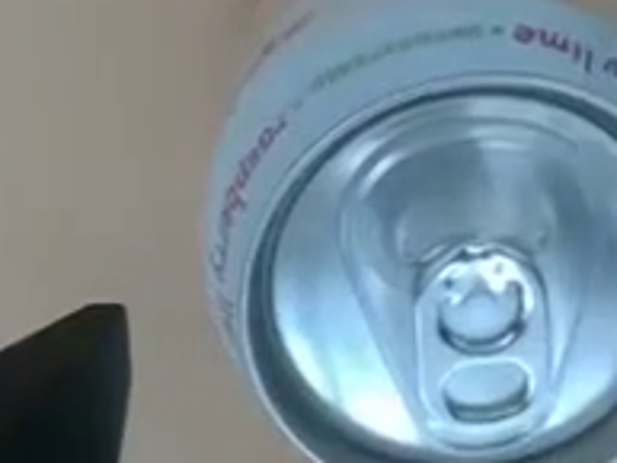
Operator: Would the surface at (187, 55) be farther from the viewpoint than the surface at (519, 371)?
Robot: Yes.
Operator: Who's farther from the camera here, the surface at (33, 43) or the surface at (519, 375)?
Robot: It would be the surface at (33, 43).
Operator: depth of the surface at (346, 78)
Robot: Looks like 11cm.
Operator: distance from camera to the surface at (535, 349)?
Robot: That's 12cm.
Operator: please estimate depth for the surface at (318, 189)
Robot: 12cm from the camera.
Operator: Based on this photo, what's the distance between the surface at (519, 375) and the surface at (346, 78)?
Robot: My estimate is 4cm.
